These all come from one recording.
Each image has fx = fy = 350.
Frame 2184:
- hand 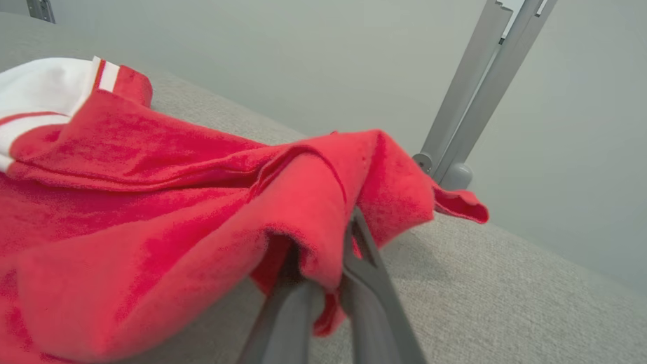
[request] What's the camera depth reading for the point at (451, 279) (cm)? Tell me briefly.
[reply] 20.0 centimeters, roughly.
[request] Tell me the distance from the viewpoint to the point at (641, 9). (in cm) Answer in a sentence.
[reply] It's about 34.1 centimeters away.
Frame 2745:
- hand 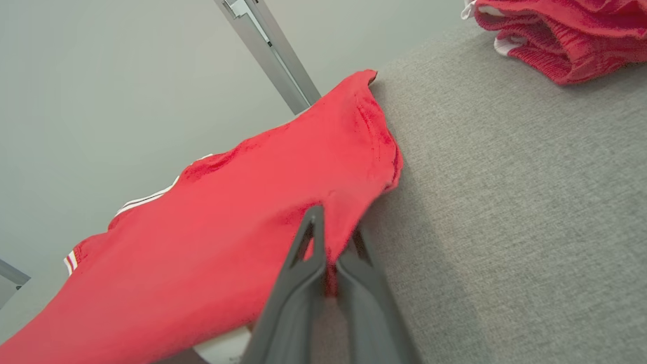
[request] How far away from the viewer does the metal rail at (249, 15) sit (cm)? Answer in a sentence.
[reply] I'd say 59.2 centimeters.
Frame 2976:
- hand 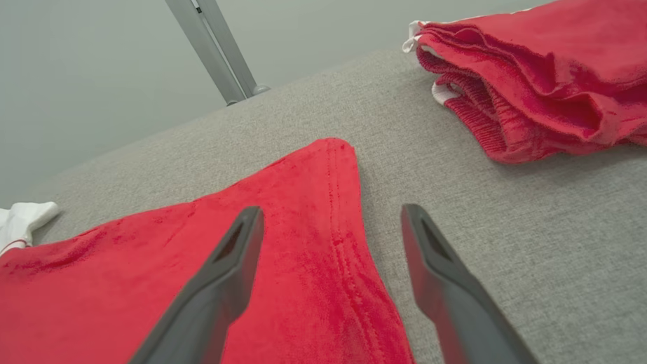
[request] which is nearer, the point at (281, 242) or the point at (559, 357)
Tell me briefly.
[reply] the point at (559, 357)
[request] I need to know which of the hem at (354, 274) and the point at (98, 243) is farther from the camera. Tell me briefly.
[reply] Probably the point at (98, 243).
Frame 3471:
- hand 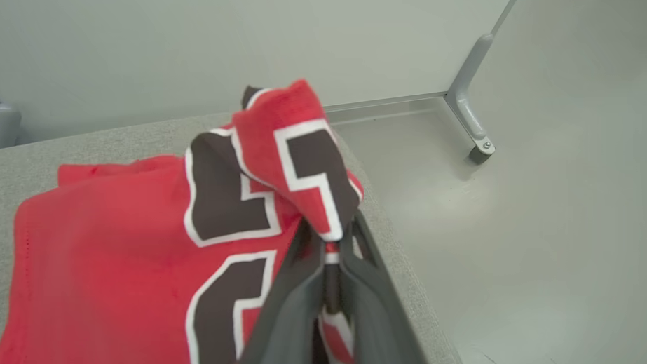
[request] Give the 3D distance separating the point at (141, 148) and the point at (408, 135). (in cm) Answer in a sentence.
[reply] It's about 67.3 centimeters.
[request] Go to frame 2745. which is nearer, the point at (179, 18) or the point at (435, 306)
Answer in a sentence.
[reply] The nearer one is the point at (435, 306).
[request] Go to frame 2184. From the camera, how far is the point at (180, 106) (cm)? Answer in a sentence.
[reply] I'd estimate 29.1 centimeters.
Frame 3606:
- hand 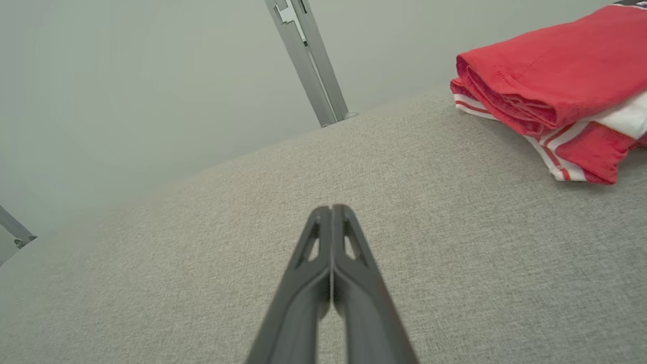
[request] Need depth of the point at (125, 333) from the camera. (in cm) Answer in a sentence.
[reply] It's roughly 28.1 centimeters from the lens.
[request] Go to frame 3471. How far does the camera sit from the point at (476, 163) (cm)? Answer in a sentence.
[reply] I'd say 84.2 centimeters.
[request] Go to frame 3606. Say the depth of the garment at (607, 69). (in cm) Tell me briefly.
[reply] 21.7 centimeters from the camera.
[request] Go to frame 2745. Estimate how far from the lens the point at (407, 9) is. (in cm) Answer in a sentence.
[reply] Its depth is about 59.9 centimeters.
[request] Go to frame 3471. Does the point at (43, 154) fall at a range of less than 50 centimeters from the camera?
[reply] Yes.
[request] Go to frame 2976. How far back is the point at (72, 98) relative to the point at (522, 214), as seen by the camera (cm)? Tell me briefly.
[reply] Close to 43.5 centimeters.
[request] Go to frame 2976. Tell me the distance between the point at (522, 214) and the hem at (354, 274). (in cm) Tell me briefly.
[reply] roughly 8.8 centimeters
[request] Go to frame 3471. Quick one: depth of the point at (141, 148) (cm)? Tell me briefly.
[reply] 31.6 centimeters.
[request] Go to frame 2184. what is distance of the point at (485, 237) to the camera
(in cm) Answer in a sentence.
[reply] I'd estimate 24.5 centimeters.
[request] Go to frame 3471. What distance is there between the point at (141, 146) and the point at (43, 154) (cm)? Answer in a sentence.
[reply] My estimate is 8.1 centimeters.
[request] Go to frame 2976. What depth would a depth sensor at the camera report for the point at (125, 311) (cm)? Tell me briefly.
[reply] 19.0 centimeters.
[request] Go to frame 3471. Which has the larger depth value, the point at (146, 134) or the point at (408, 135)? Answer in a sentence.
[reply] The point at (408, 135) is more distant.
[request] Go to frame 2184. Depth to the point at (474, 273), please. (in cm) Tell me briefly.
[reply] Around 20.9 centimeters.
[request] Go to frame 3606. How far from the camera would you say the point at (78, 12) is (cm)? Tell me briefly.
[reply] Maybe 60.6 centimeters.
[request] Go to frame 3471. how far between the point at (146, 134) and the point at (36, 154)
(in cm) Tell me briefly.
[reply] Straight line: 9.1 centimeters.
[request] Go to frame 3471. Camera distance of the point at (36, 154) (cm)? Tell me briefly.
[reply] 29.3 centimeters from the camera.
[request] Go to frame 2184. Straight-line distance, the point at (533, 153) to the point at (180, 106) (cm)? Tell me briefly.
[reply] Looks like 44.3 centimeters.
